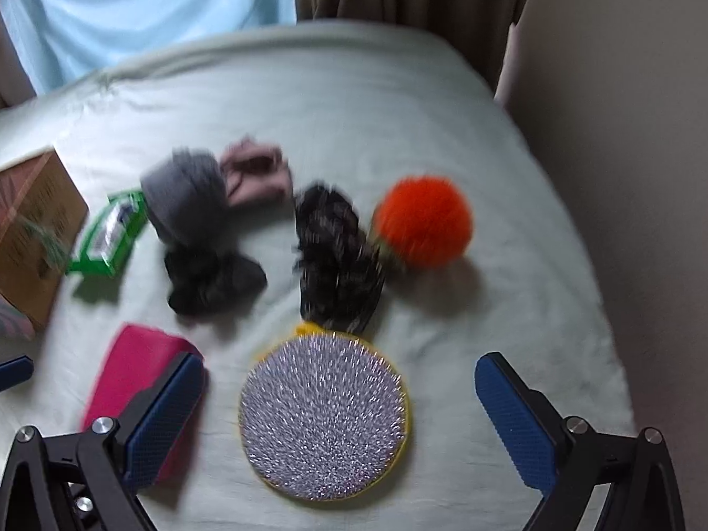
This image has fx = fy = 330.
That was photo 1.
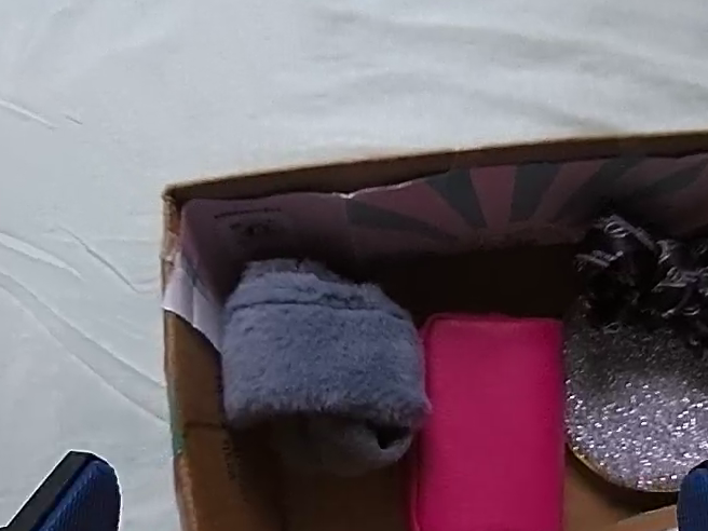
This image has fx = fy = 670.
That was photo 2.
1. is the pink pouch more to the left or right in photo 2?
Right.
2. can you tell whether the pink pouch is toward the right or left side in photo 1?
Left.
